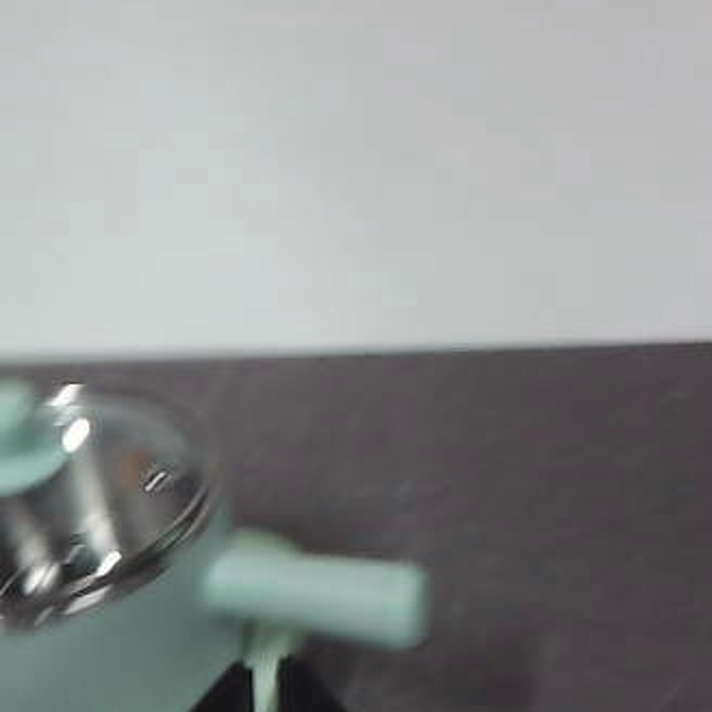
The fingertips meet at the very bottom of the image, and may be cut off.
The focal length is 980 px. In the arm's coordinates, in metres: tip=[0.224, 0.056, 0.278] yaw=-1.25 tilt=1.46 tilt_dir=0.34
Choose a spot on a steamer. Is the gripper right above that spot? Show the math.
Steamer: pixel (59, 682)
Where the gripper would land: below the picture
Offset right in the picture ~ -0.100 m
Offset up in the picture ~ 0.182 m
Picture right, in the arm's axes = (cos(yaw), sin(yaw)) = (cos(-1.25), sin(-1.25)) = (0.315, -0.949)
Picture up, in the arm's axes = (-sin(yaw), cos(yaw)) = (0.949, 0.315)
Move = offset right * picture right + offset up * picture up = -0.100 * (0.315, -0.949) + 0.182 * (0.949, 0.315) = (0.141, 0.152) m
Target = tip + move = (0.224, 0.056) + (0.141, 0.152) = (0.365, 0.208) m
Distance to move = sqrt(0.141**2 + 0.152**2) = 0.207 m
Lined up (within 0.02 m)? 0.207 >= 0.02, so no
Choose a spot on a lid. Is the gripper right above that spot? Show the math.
Lid: pixel (29, 511)
Where the gripper would land: below the picture
Offset right in the picture ~ -0.108 m
Offset up in the picture ~ 0.232 m
Picture right, in the arm's axes = (cos(yaw), sin(yaw)) = (cos(-1.25), sin(-1.25)) = (0.315, -0.949)
Picture up, in the arm's axes = (-sin(yaw), cos(yaw)) = (0.949, 0.315)
Move = offset right * picture right + offset up * picture up = -0.108 * (0.315, -0.949) + 0.232 * (0.949, 0.315) = (0.186, 0.176) m
Target = tip + move = (0.224, 0.056) + (0.186, 0.176) = (0.410, 0.232) m
Distance to move = sqrt(0.186**2 + 0.176**2) = 0.256 m
Lined up (within 0.02 m)? 0.256 >= 0.02, so no
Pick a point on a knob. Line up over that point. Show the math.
Knob: pixel (1, 426)
Where the gripper would land: below the picture
Offset right in the picture ~ -0.112 m
Offset up in the picture ~ 0.243 m
Picture right, in the arm's axes = (cos(yaw), sin(yaw)) = (cos(-1.25), sin(-1.25)) = (0.315, -0.949)
Picture up, in the arm's axes = (-sin(yaw), cos(yaw)) = (0.949, 0.315)
Move = offset right * picture right + offset up * picture up = -0.112 * (0.315, -0.949) + 0.243 * (0.949, 0.315) = (0.195, 0.183) m
Target = tip + move = (0.224, 0.056) + (0.195, 0.183) = (0.419, 0.239) m
Distance to move = sqrt(0.195**2 + 0.183**2) = 0.267 m
Lined up before the move (within 0.02 m)? 0.267 >= 0.02, so no
